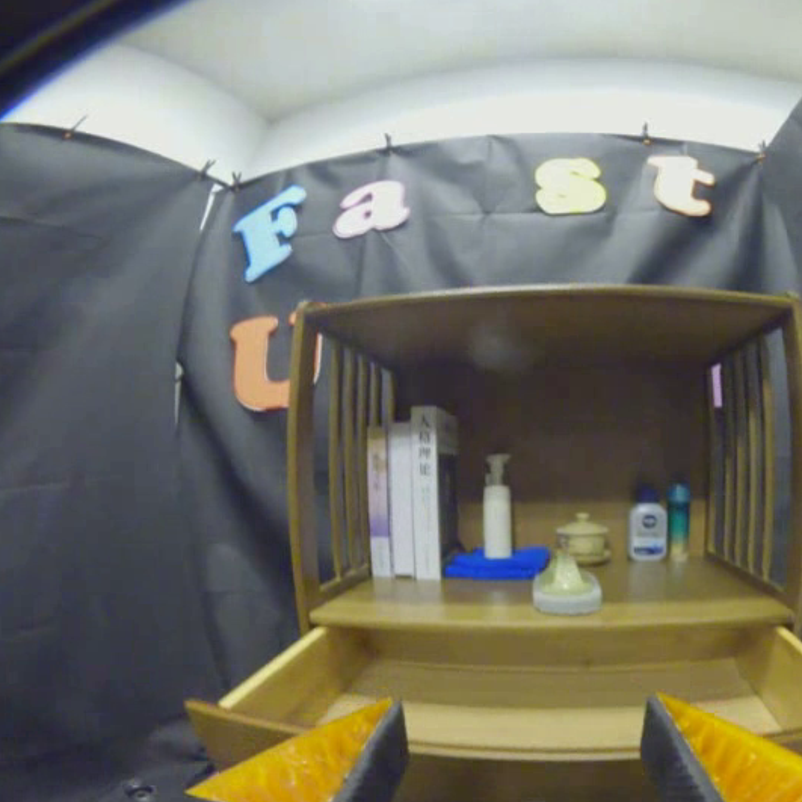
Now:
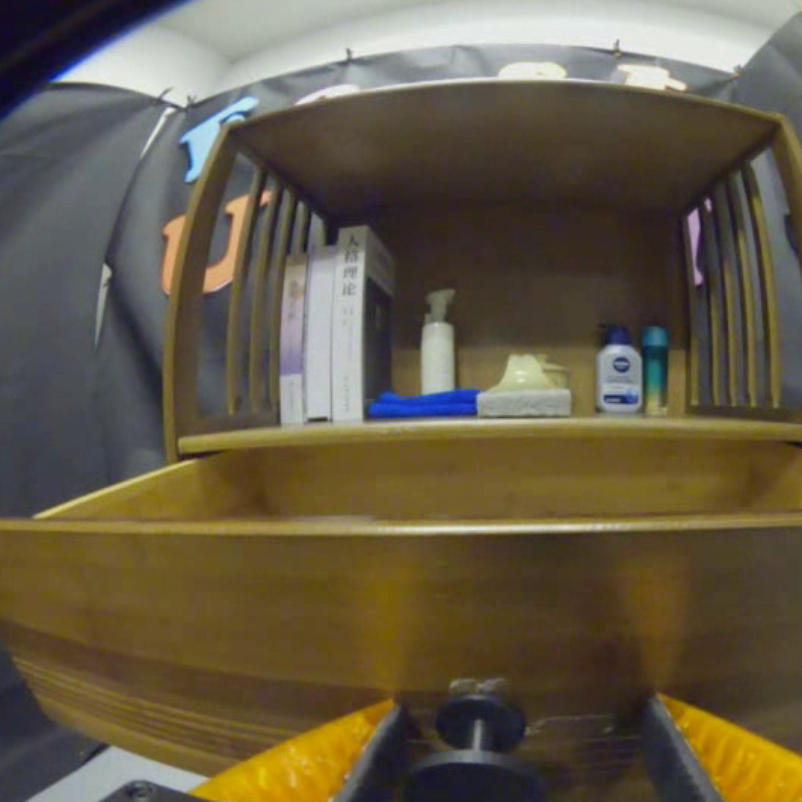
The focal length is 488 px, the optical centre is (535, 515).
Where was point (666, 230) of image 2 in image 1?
[693, 385]
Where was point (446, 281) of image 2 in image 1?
[502, 440]
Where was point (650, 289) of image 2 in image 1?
[676, 441]
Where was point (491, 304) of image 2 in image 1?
[541, 457]
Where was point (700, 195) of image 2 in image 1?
[722, 354]
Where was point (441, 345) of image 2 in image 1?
[500, 507]
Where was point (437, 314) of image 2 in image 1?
[495, 476]
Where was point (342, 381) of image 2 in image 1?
[423, 547]
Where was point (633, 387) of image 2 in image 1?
[659, 540]
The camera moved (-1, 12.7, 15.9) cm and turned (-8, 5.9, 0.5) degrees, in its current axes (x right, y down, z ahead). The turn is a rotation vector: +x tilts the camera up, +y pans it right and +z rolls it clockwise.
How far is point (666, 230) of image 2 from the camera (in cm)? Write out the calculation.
Match in image 1: (693, 385)
Lens distortion: too large to triangulate
Estimated depth ≈ 59.4 cm
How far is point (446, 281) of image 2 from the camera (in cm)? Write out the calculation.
Match in image 1: (502, 440)
Lens distortion: too large to triangulate
Estimated depth ≈ 60.3 cm
